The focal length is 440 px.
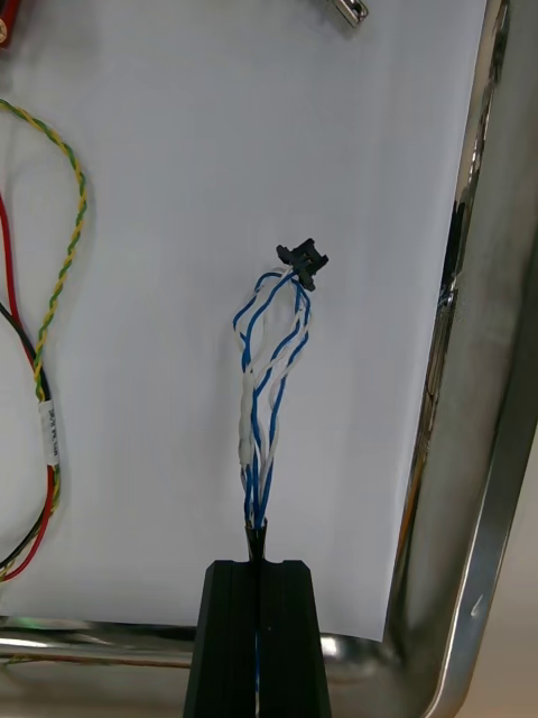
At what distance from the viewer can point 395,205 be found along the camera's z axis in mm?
137

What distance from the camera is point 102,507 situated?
165mm

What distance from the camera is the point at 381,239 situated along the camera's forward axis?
139 mm

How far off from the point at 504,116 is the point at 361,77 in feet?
0.135

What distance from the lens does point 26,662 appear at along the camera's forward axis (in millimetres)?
173

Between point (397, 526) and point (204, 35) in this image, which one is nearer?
point (204, 35)

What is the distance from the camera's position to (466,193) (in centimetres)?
13.3

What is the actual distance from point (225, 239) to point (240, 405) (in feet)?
0.183

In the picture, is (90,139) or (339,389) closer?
(90,139)

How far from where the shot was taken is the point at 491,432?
0.416ft

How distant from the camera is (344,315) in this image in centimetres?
14.6

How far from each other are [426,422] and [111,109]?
14.2 cm

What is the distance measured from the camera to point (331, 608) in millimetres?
178

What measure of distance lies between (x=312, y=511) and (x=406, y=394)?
5.6cm

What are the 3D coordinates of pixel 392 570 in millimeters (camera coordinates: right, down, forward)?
(52, 83, 173)

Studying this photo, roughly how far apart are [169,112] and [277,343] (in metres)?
0.077

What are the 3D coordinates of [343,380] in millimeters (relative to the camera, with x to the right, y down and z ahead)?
(29, 8, 152)

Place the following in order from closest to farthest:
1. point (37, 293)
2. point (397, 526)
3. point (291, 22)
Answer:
point (291, 22) → point (37, 293) → point (397, 526)

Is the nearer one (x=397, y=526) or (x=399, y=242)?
(x=399, y=242)

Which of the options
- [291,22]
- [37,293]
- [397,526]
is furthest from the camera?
[397,526]

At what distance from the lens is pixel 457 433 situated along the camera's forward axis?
0.460ft

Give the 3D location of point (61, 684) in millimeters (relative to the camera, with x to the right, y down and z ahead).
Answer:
(-77, 126, 169)

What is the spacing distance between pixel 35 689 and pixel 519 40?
0.265 metres
